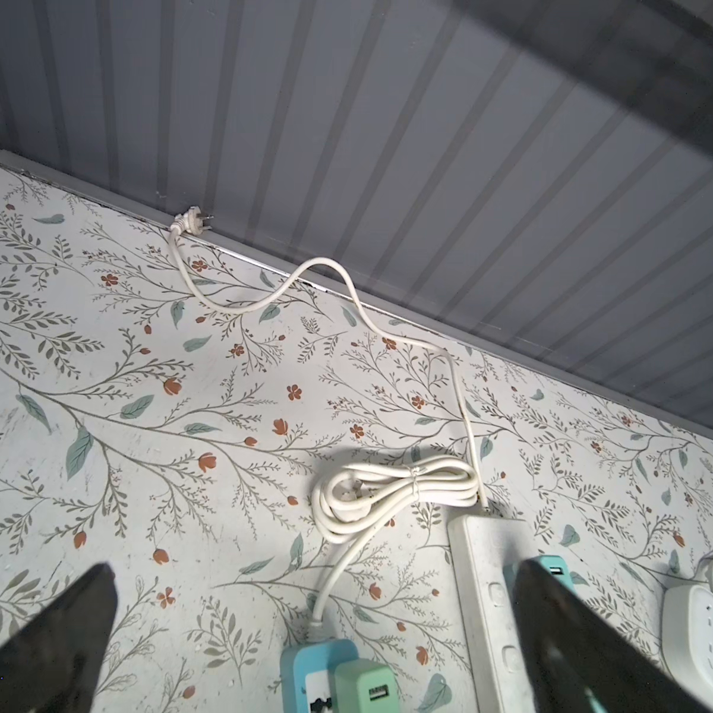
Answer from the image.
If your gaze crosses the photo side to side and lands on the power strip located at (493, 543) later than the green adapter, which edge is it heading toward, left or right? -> right
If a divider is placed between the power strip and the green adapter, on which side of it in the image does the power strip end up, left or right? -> right
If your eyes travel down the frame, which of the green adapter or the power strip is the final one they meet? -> the green adapter
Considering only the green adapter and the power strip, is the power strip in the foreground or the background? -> the background
